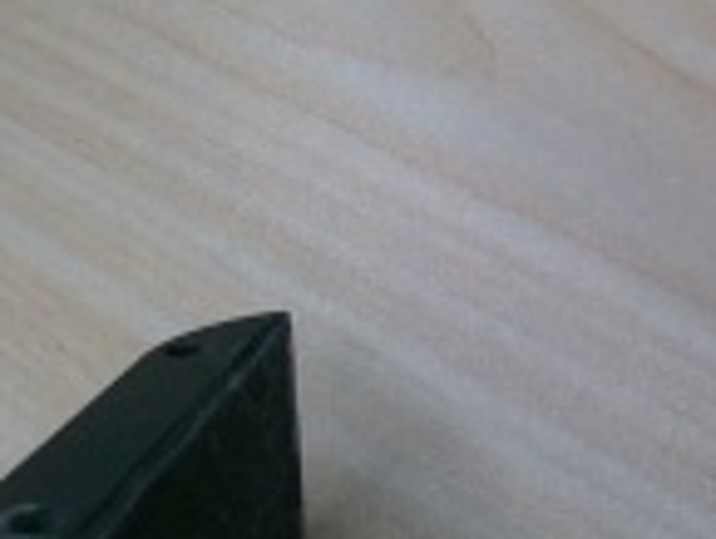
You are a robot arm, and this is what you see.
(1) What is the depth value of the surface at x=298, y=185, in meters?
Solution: 0.129 meters or so.
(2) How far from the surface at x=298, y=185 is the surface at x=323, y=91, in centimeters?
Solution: I get 1.4 centimeters.
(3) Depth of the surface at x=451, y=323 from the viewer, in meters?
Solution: Somewhere near 0.116 meters.
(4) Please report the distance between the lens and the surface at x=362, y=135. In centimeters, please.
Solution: Its depth is about 13.1 centimeters.
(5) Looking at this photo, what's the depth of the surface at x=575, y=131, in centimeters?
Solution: It's 12.6 centimeters away.
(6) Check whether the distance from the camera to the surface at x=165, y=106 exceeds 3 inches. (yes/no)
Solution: Yes.
